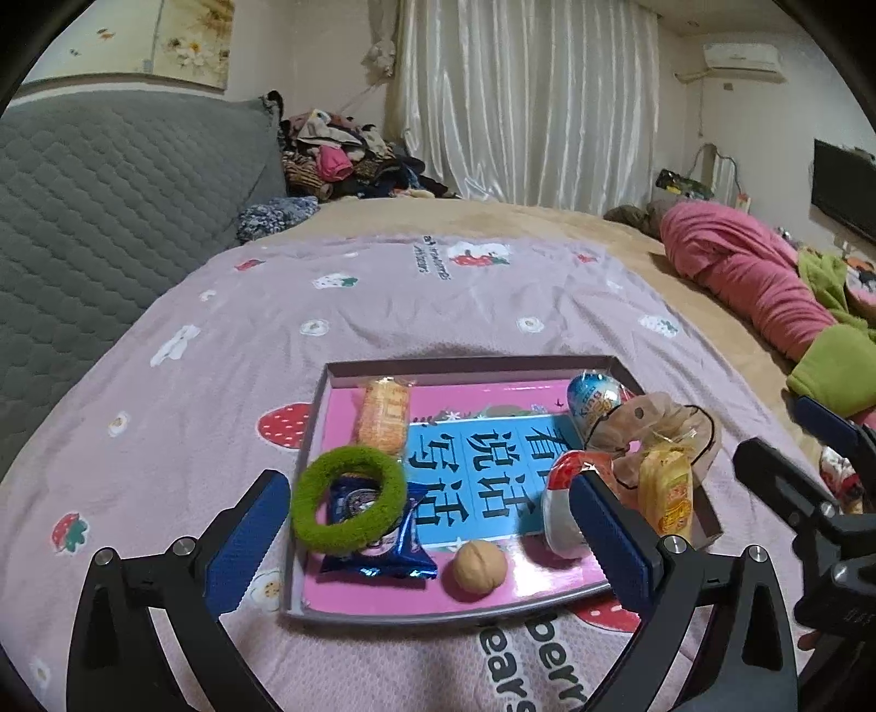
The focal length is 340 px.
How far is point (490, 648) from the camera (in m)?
0.15
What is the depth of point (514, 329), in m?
0.41
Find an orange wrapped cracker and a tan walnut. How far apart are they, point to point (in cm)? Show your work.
Orange wrapped cracker: pixel (384, 414), depth ≈ 26.5 cm
Tan walnut: pixel (480, 566), depth ≈ 17.1 cm
Difference in the image plane ≈ 10.3 cm
Depth difference = 26.5 - 17.1 = 9.4 cm
Total distance = √(difference in the image plane² + depth difference²) = √(10.3² + 9.4²) = 13.9 cm
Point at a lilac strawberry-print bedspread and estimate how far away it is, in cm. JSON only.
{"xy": [382, 307], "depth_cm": 44.3}
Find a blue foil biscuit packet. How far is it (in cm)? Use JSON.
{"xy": [378, 547], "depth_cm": 17.7}
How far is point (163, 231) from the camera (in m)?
0.55
